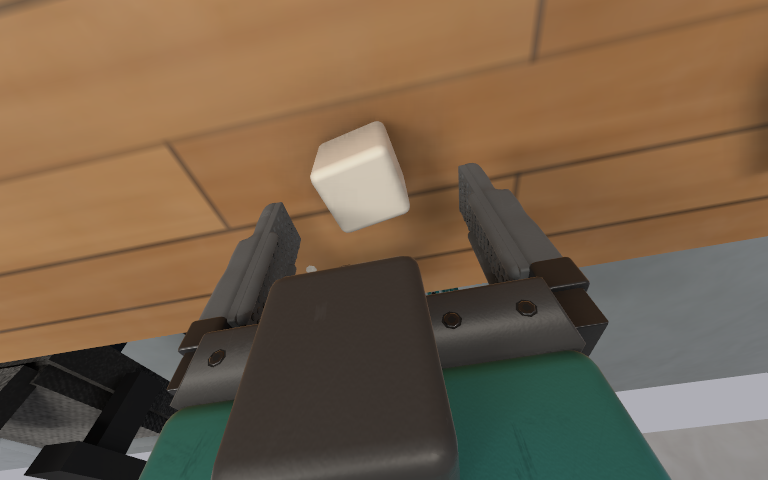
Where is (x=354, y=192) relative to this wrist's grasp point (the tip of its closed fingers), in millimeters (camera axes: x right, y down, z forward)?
(-10, -6, -5)

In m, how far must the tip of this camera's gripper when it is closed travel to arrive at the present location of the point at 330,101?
0.067

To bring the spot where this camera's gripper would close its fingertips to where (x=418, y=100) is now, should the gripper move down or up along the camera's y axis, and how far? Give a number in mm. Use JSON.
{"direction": "up", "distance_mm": 63}

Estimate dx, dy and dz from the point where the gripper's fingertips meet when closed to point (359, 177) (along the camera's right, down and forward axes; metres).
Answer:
(-0.007, -0.013, -0.011)

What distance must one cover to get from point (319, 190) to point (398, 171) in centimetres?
4.6

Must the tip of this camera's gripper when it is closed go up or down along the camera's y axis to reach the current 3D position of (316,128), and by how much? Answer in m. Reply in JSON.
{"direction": "up", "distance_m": 0.049}

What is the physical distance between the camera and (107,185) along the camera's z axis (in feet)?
0.622

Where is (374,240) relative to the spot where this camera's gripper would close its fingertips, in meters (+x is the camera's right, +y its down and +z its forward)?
(-0.002, 0.020, 0.078)

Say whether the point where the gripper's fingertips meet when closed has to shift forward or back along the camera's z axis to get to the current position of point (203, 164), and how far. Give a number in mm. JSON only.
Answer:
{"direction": "forward", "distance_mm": 27}

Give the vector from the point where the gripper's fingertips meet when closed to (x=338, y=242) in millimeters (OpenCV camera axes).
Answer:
(-32, 22, 77)

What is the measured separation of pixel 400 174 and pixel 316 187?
51mm

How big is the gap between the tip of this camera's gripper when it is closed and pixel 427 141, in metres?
0.061

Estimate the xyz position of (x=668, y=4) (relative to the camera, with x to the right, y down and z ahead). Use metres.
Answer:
(0.145, -0.120, 0.142)

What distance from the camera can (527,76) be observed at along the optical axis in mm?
160

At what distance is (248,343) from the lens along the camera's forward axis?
74 mm

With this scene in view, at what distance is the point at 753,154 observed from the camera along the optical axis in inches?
7.94

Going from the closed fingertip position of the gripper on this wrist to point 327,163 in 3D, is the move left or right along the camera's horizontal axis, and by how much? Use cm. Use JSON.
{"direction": "left", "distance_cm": 2.4}

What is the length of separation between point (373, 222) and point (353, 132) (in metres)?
0.055

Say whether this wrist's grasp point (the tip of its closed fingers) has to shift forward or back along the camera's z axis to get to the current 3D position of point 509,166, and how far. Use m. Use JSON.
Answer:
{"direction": "forward", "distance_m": 0.040}

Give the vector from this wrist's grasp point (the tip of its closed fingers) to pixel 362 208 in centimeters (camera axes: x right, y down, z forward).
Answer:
(-0.6, 0.2, 0.2)
